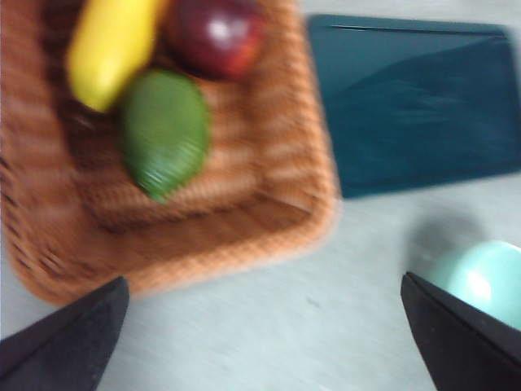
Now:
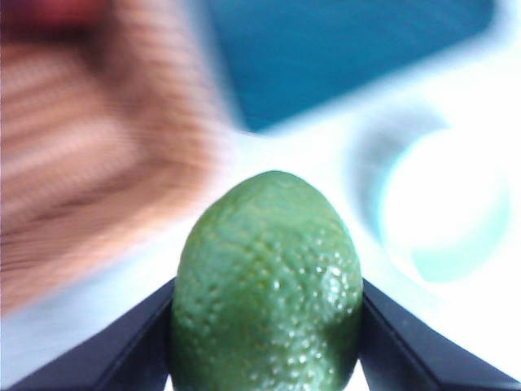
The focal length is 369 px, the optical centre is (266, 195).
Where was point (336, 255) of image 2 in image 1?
moved
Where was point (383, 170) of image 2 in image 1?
[429, 257]
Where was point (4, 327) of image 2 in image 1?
hidden
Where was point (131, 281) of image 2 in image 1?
[212, 297]
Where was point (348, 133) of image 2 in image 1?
[409, 219]
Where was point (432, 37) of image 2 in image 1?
[482, 163]
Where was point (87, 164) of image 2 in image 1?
[214, 185]
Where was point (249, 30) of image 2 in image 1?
[356, 119]
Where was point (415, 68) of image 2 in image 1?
[466, 182]
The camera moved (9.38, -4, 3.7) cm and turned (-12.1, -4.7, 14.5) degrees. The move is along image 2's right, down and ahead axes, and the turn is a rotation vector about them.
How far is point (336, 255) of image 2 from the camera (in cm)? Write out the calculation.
Match in image 1: it moved, so can't triangulate
Depth by eye ~ 9.1 cm
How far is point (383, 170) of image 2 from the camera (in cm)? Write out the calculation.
Match in image 1: (429, 257)
Lens distortion: small
Without the rotation = (429, 257) rotated by (12.1, 4.7, -14.5) degrees = (467, 132)
Parallax in x = 467 - 383 = 84 px
Pixels from centre = 467 - 266 = 201 px
Depth = (focal length * move right - pixels from centre * move ahead) / parallax = (369 * 9.38 - 201 * 3.7) / 84 = (3461.22 - 743.7) / 84 = 2717.52 / 84 = 32.4 cm
